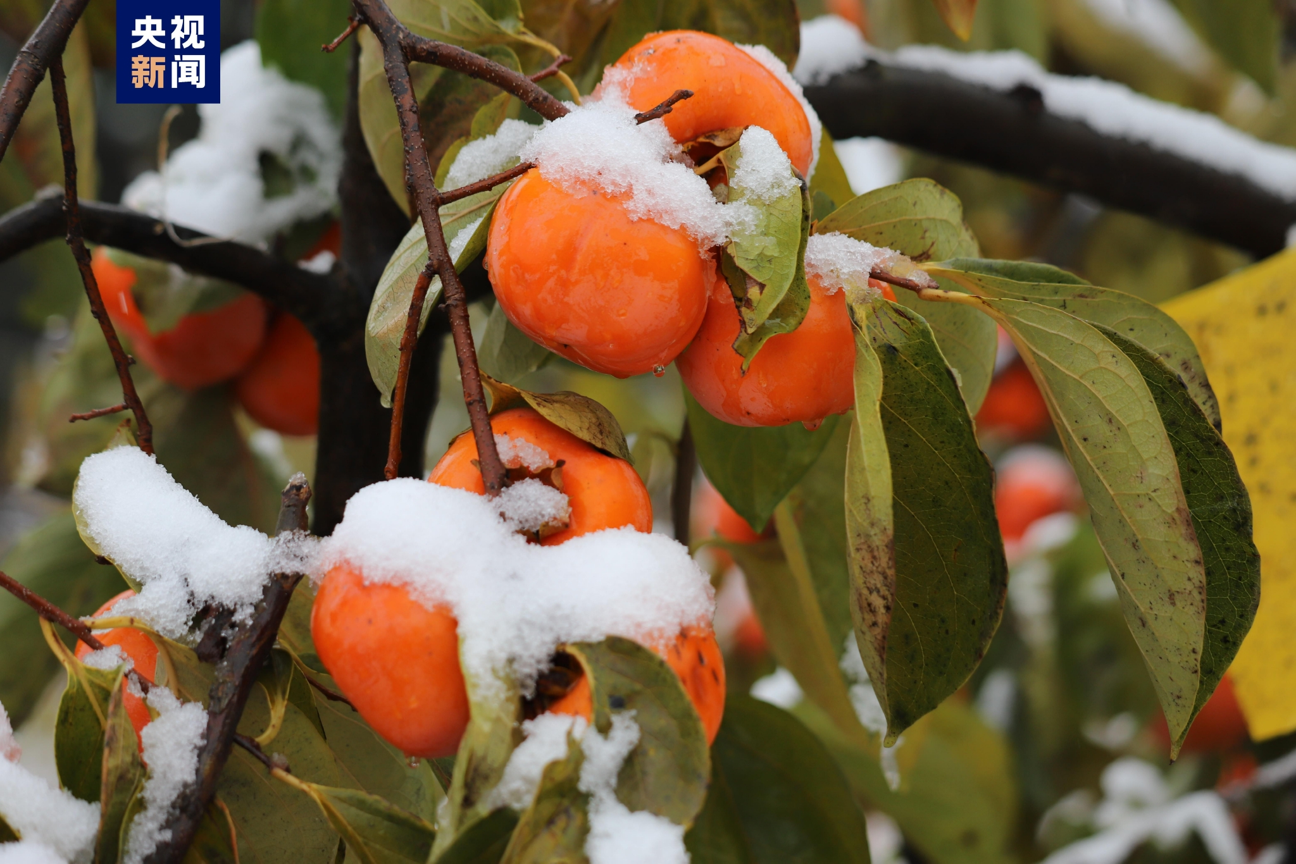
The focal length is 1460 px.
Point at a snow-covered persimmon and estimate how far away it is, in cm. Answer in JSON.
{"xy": [594, 276], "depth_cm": 40.5}
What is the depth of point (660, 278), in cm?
40.6
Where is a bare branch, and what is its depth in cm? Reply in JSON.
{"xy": [85, 259], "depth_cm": 47.3}
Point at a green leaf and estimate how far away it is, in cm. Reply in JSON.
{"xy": [1122, 490], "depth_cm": 43.9}
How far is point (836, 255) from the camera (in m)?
0.44
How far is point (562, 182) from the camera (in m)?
0.41
